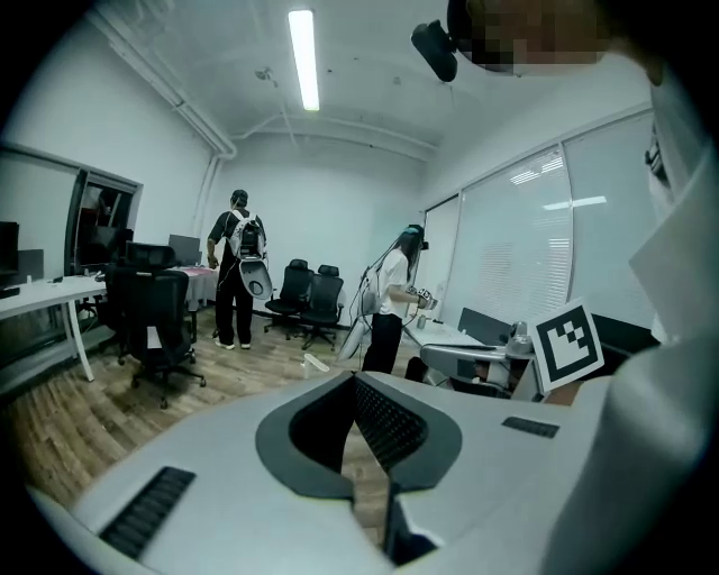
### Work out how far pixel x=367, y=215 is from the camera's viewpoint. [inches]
109.6 in.

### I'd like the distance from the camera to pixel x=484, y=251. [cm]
136.6 cm.

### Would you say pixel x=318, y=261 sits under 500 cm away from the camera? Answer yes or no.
Yes.

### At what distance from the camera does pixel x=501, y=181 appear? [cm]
114.7 cm.

